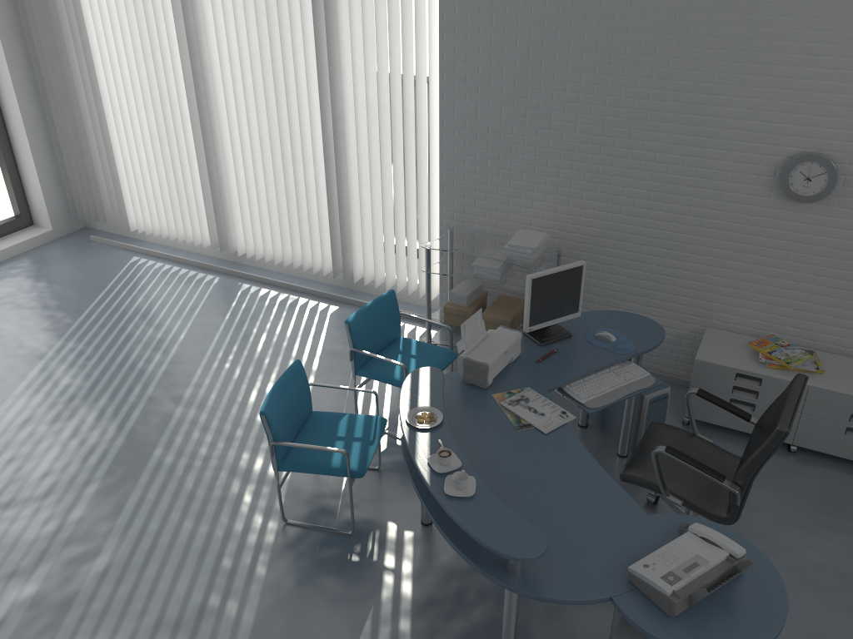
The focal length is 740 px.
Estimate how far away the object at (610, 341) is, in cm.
399.8
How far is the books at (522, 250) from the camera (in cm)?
479.2
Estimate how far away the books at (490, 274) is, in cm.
498.9
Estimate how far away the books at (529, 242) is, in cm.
477.6
